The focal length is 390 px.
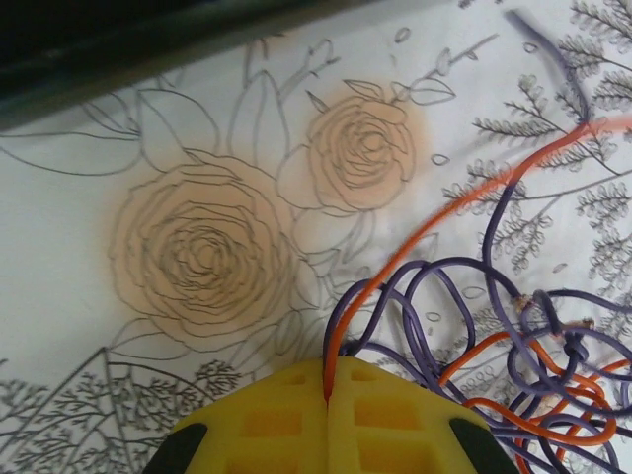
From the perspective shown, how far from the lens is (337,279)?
9.2 centimetres

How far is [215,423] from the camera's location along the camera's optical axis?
0.211 feet

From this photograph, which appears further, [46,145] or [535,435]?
[535,435]

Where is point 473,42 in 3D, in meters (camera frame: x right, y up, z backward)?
(0.037, 0.047, -0.092)

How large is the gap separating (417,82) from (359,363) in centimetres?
6.6

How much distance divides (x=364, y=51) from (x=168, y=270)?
6.4 centimetres

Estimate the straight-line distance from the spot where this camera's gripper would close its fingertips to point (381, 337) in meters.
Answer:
0.02

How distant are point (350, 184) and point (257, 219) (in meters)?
0.02

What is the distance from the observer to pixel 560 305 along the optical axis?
0.11m

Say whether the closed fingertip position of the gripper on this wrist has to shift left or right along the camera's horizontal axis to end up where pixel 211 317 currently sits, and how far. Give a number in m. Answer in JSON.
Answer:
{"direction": "left", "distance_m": 0.026}

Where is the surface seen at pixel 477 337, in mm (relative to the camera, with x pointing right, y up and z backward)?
(44, -27, -106)

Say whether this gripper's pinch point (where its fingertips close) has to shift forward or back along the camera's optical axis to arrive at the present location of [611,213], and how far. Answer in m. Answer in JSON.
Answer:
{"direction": "forward", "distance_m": 0.019}

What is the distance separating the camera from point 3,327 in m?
0.07

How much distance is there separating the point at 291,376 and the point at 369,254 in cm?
3.3

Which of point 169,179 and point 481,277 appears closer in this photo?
point 169,179

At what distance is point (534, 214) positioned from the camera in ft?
0.34

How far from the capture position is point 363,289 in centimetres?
9.4

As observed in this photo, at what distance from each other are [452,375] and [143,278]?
0.272 feet

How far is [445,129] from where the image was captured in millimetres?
94

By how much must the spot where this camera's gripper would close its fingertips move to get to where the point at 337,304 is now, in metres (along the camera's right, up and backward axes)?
(0.002, 0.018, 0.001)

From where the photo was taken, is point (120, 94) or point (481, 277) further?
point (481, 277)

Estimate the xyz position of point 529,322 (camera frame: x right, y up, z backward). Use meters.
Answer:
(0.060, -0.024, -0.108)

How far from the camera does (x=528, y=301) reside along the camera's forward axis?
108 millimetres

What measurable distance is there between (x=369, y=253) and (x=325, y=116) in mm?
34

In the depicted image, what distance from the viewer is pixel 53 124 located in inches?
2.82
